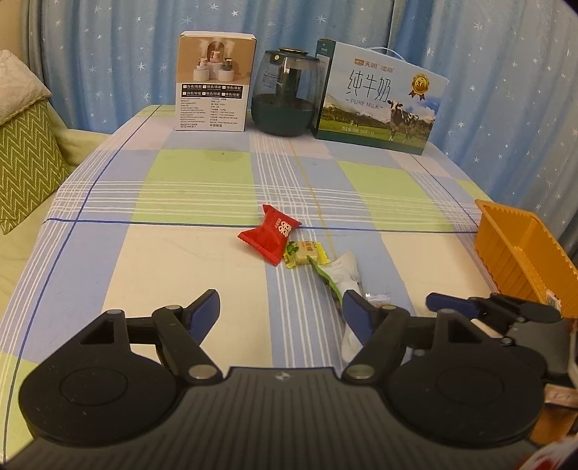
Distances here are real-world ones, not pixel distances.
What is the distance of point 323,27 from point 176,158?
60.3cm

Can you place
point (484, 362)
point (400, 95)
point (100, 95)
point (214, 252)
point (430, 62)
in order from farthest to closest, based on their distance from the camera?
point (100, 95) → point (430, 62) → point (400, 95) → point (214, 252) → point (484, 362)

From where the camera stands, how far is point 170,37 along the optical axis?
64.4 centimetres

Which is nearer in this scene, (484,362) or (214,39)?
(484,362)

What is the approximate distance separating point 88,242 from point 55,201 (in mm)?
111

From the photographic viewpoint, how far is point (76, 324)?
0.557 ft

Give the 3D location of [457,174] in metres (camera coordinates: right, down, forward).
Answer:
(0.416, -0.129, 0.537)

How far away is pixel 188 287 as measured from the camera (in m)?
0.224

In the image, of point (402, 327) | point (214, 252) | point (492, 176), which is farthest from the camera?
point (492, 176)

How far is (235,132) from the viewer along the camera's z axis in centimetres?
48.1

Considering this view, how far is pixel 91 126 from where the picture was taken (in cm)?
87.2

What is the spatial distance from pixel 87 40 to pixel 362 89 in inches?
40.01

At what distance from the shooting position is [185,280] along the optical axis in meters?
0.229

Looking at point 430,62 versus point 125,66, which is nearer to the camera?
point 430,62

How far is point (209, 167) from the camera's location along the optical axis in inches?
14.57

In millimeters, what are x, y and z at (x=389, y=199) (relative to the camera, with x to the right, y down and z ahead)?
(162, -46, 386)

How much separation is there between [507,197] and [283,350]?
3.748ft

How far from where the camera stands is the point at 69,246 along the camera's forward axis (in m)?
0.225

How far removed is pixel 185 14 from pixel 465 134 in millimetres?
948

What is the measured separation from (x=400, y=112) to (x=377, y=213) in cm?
28.9

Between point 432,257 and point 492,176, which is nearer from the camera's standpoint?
point 432,257

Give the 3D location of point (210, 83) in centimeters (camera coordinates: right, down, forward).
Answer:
(-12.6, -25.4, 41.2)

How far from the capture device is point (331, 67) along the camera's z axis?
1.386 feet
